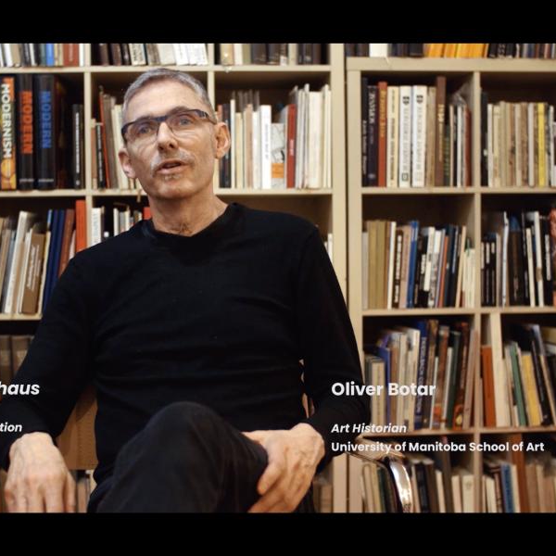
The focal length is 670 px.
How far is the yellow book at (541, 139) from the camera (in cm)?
182.1
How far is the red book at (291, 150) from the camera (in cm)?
181.2
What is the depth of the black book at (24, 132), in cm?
176.4
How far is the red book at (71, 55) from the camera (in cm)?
176.6
